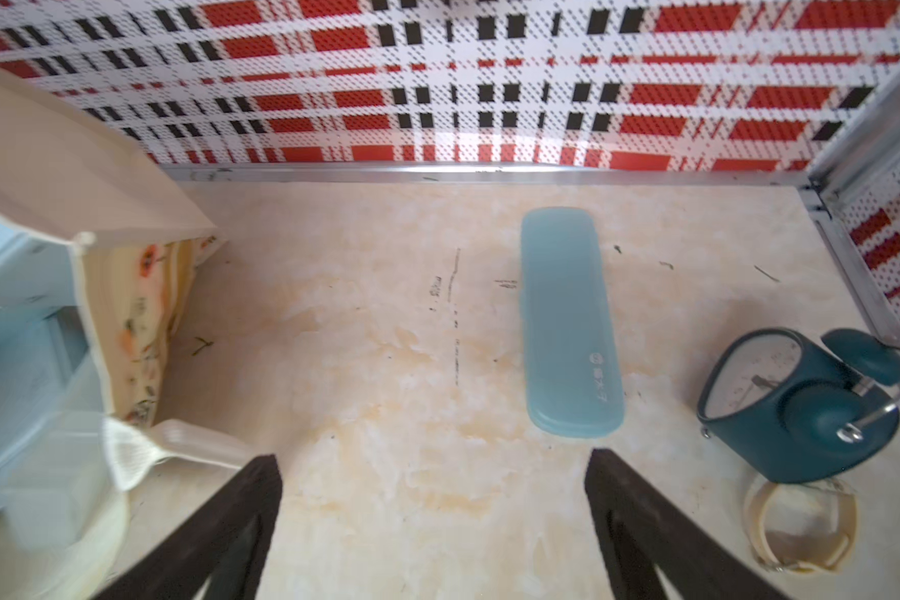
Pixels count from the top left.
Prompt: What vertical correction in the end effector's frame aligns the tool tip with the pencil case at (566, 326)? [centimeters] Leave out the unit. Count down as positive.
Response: 7.9

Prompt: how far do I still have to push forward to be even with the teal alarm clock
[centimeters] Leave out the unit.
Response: 8.6

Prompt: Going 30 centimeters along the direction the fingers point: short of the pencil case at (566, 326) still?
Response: No.

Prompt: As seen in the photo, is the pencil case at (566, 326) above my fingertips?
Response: Yes.

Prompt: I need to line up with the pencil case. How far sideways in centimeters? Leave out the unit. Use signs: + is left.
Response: -12.1

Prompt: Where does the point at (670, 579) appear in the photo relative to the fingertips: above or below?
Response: Below.

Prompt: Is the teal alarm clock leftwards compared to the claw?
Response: No.

